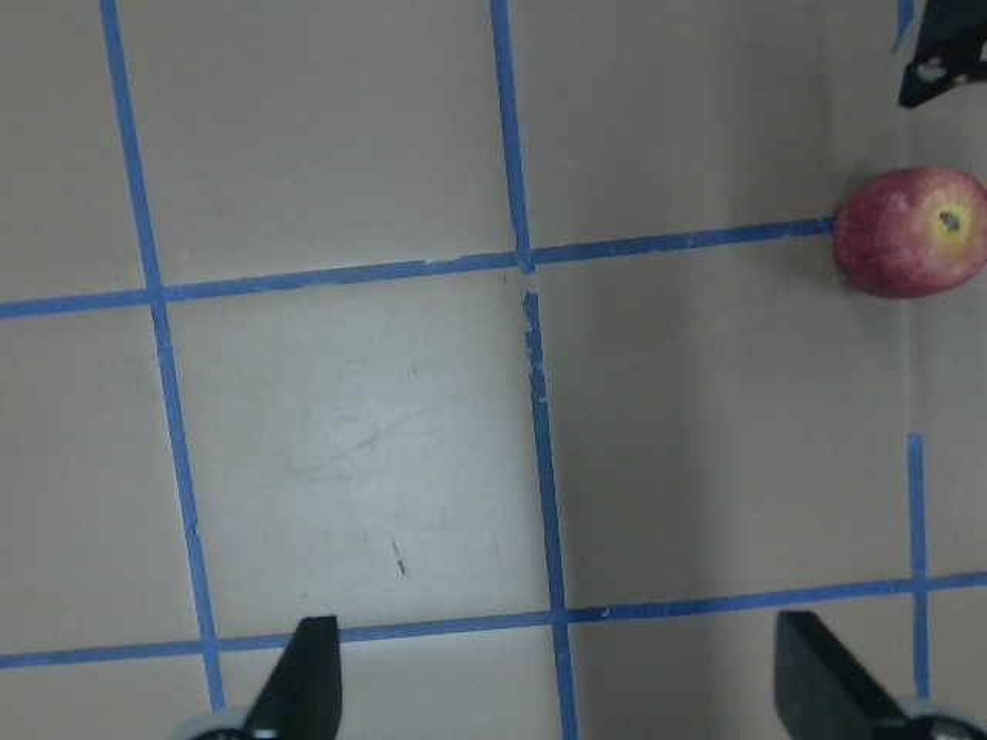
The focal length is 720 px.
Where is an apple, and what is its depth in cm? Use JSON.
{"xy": [910, 235], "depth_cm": 38.9}
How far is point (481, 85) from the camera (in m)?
0.44
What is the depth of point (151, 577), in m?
0.49
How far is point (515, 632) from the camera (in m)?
0.48
